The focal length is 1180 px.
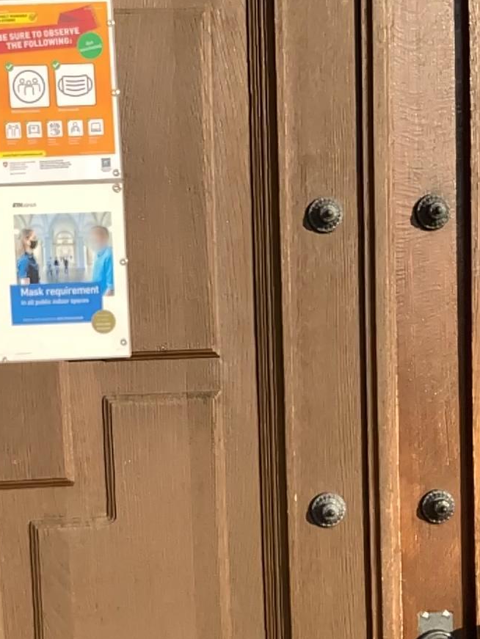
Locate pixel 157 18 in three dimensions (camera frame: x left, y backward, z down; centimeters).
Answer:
(14, -203, -51)

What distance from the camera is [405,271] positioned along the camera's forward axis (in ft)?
6.83

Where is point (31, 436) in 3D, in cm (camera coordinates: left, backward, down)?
(36, -202, 20)

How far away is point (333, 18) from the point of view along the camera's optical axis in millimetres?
2043

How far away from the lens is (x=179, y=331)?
2.04 meters

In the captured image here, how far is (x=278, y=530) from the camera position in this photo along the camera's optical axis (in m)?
2.07

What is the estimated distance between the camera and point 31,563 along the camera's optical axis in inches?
80.0

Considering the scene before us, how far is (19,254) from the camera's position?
2010 mm

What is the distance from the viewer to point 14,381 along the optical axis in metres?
2.02

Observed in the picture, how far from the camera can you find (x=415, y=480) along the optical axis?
2.09 meters

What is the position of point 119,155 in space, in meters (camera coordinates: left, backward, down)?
(0.21, -2.02, -0.28)

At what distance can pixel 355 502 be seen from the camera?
81.4 inches
